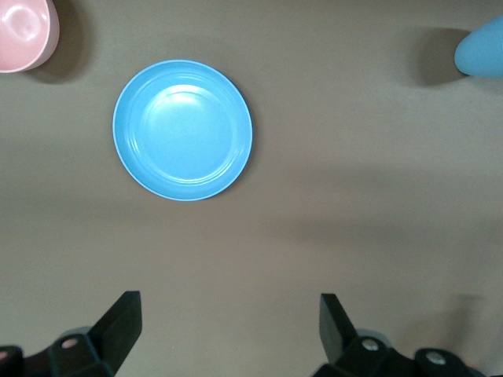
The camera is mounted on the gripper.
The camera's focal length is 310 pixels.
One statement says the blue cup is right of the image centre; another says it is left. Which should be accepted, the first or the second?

the first

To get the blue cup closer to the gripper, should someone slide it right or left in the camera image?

left

